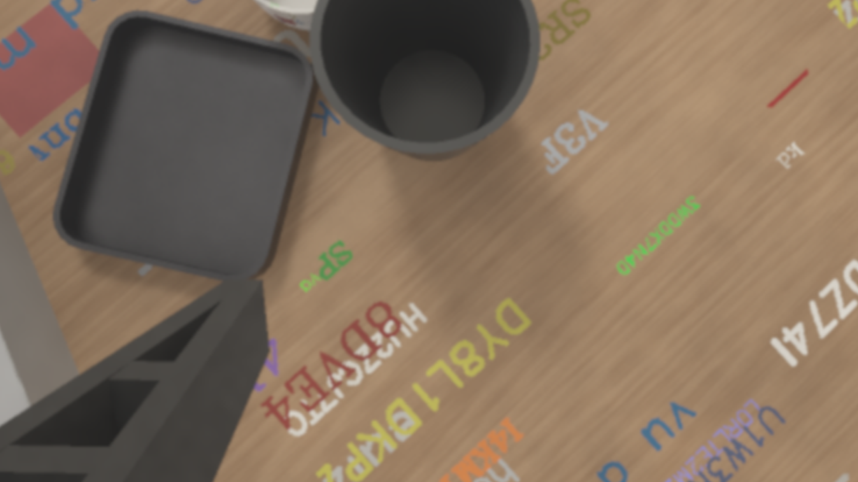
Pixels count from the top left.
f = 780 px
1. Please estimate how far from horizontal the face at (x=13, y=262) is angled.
Roughly 90 degrees.
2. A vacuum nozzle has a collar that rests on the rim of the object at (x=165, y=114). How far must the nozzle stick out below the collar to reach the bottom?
Roughly 0.011 m.
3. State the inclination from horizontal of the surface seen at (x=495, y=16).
Roughly 83 degrees.
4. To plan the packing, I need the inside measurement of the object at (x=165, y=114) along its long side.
Roughly 0.085 m.
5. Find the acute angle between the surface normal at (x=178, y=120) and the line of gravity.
Roughly 0 degrees.
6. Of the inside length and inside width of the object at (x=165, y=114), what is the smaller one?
Roughly 0.073 m.
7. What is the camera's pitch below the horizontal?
Roughly 87 degrees.
